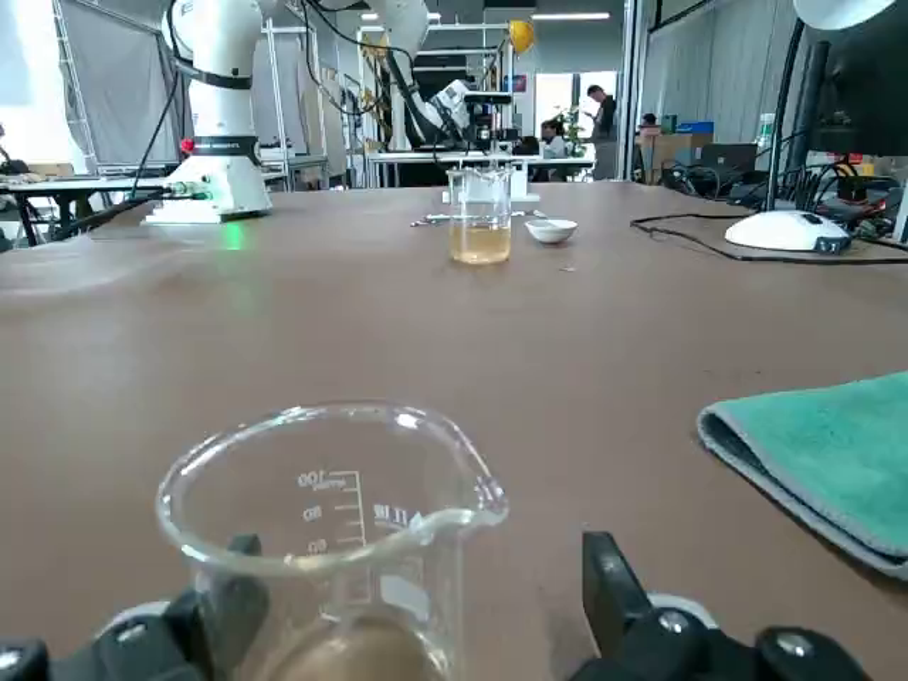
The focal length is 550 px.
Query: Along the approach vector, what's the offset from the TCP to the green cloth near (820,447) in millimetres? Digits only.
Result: 65
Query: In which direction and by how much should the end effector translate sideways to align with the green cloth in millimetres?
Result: 155 to the right
